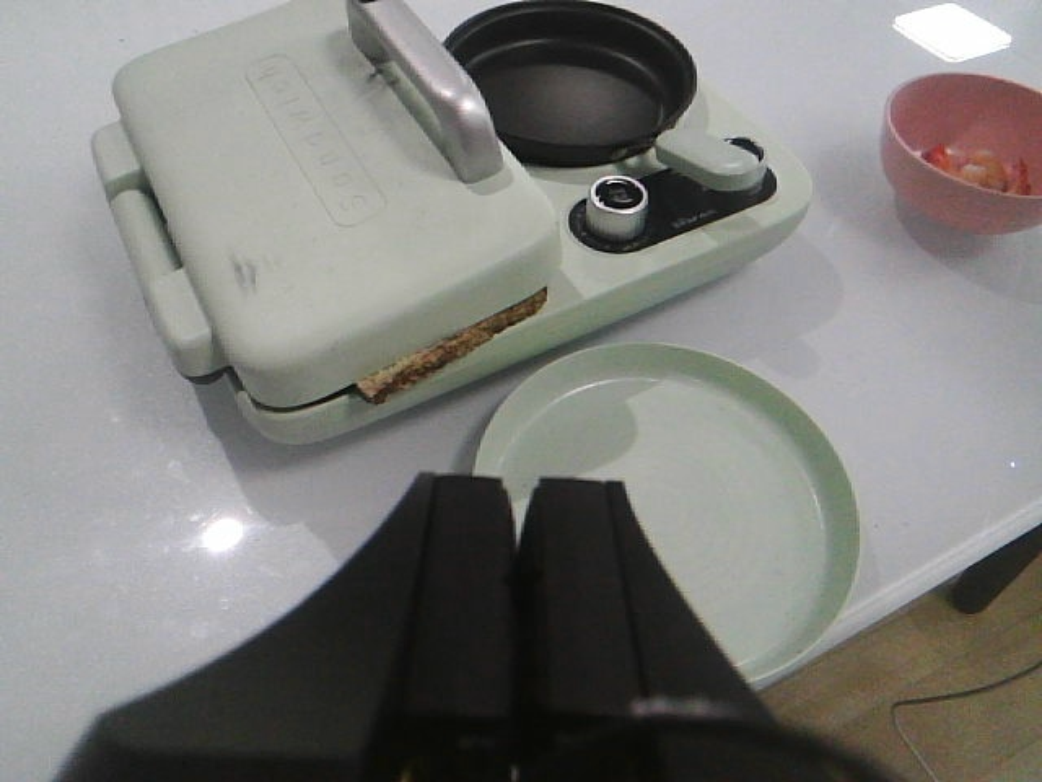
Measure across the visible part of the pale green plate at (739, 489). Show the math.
Real size ≈ 18.1 cm
Edges: (534, 374), (848, 594)
Size in the image = √((848 − 534)² + (594 − 374)²) = 383 px
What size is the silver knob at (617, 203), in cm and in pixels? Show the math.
Real size ≈ 3.7 cm
Edges: (611, 240), (622, 176)
Size in the image = √((622 − 611)² + (240 − 176)²) = 65 px
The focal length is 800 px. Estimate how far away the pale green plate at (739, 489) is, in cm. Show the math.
Depth = focal length × real size ÷ size in the image = 800 × 18.1 ÷ 383 = 37.8 cm
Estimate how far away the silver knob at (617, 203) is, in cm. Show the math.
Depth = focal length × real size ÷ size in the image = 800 × 3.7 ÷ 65 = 45.5 cm
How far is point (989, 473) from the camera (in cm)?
42.3
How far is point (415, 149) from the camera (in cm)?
39.8
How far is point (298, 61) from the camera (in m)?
0.444
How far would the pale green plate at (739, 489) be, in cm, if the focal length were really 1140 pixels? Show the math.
Depth = focal length × real size ÷ size in the image = 1140 × 18.1 ÷ 383 = 53.9 cm
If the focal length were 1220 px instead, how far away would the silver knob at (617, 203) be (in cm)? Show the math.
Depth = focal length × real size ÷ size in the image = 1220 × 3.7 ÷ 65 = 69.4 cm
